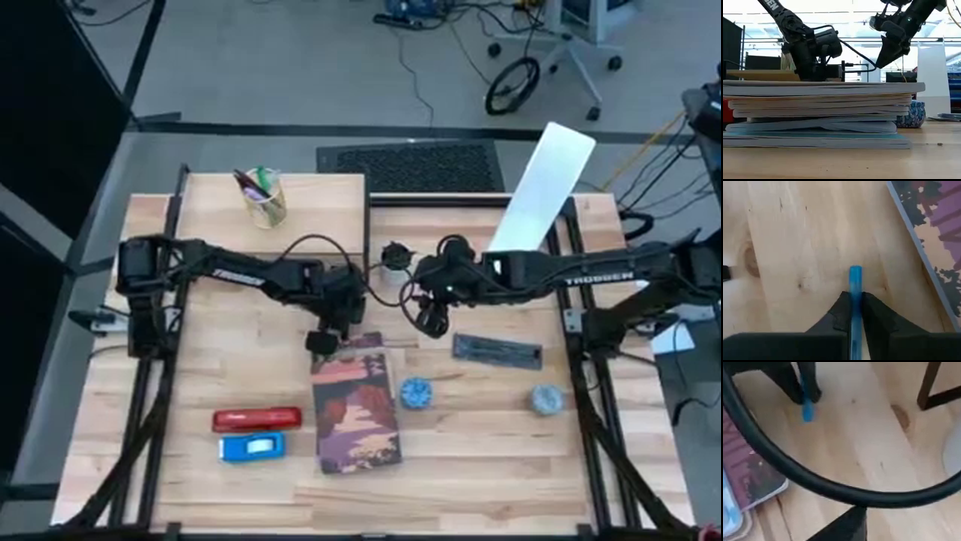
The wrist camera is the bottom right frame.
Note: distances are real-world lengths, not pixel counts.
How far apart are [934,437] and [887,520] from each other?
0.267 feet

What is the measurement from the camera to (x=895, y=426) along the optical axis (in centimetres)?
27.2

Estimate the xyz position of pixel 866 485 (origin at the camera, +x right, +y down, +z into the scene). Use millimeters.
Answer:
(21, 27, 255)

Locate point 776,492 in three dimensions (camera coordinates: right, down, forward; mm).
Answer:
(-46, 29, 238)

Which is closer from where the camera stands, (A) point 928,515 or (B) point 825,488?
(B) point 825,488

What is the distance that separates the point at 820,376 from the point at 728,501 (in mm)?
131

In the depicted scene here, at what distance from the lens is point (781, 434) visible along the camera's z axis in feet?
0.900

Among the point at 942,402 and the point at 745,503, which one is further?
the point at 942,402

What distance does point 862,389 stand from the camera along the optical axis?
0.286 meters

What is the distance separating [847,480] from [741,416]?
0.167m

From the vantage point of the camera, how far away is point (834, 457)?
26.5 cm

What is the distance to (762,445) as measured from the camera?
0.097 m

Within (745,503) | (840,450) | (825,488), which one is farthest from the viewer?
(840,450)

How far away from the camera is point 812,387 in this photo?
10.55 inches

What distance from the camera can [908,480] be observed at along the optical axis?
0.255 metres

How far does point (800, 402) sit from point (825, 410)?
0.022 metres

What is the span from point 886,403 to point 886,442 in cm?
3.6

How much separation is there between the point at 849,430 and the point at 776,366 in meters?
0.105

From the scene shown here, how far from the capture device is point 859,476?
258 millimetres

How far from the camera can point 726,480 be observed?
0.236 m

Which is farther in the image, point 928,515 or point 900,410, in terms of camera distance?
point 900,410

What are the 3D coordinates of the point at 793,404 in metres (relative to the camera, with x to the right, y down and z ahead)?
(-0.040, -0.040, 0.283)

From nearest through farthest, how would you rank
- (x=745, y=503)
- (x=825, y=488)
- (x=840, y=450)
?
(x=825, y=488) < (x=745, y=503) < (x=840, y=450)
